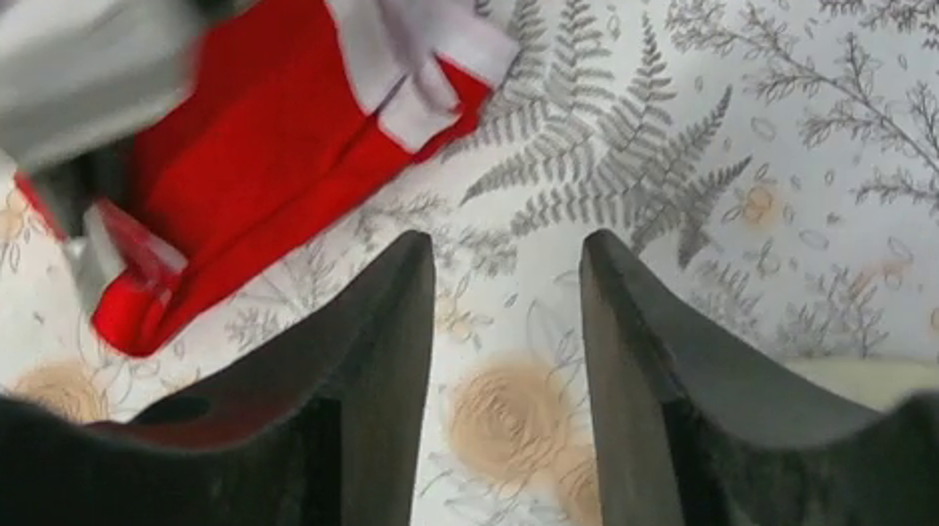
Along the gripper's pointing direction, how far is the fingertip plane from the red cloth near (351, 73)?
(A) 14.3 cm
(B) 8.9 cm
A
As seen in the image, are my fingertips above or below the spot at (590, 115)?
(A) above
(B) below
B
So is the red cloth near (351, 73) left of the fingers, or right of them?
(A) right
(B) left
B
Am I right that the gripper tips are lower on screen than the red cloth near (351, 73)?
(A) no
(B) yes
B
